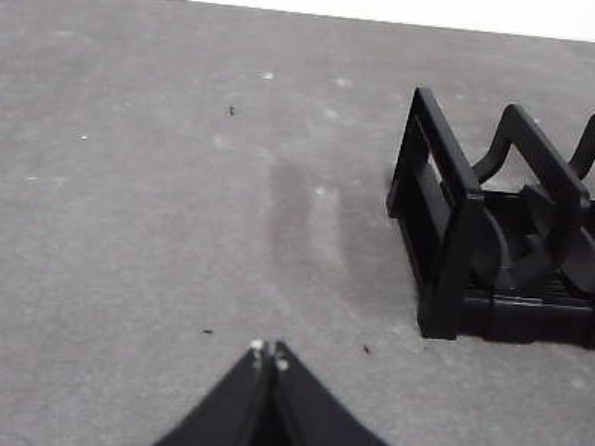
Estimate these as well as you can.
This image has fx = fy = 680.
1. Verify: point (555, 164) has smaller depth from the camera than point (33, 406).
no
2. how far is it point (380, 296) to point (368, 329)
Measure in inches. Number only.
1.1
3. which is nearer, point (308, 204) or point (368, 329)
point (368, 329)
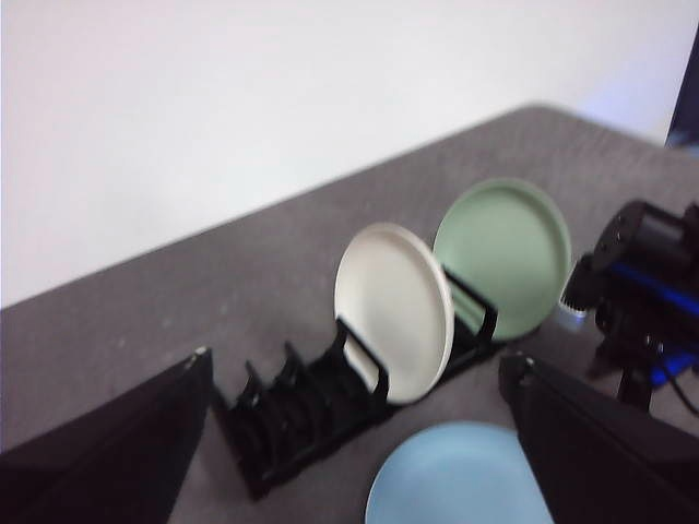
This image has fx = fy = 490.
4. Verify: point (419, 133) has smaller depth from the camera than point (110, 424).
no
5. how far is it point (25, 216) to point (93, 187)
Measure in inches. Number only.
4.0
6. which is nearer, point (74, 42) or point (507, 364)
point (507, 364)
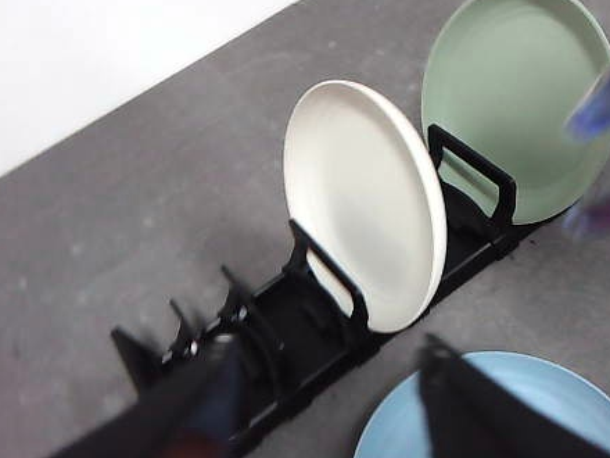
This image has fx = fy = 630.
7. Verify: point (528, 161) has smaller depth from the camera than point (257, 121).
yes
8. how far is it point (6, 92) to point (528, 161)
Measure in inches. Number only.
23.6
9. which is nearer, point (203, 307) or point (492, 389)
point (492, 389)
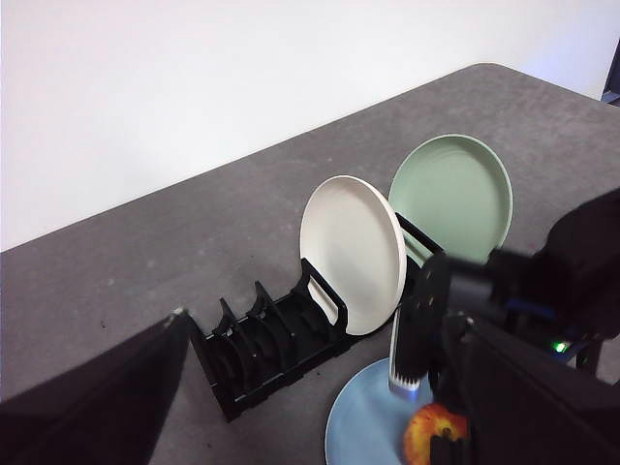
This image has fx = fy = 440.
10. Verify: point (176, 298) has smaller depth from the camera than point (32, 436).
no
11. how far is it point (330, 276) to point (110, 70)
Measure in inches. Number only.
19.5
12. which is nearer, point (38, 64) or point (548, 376)
point (548, 376)
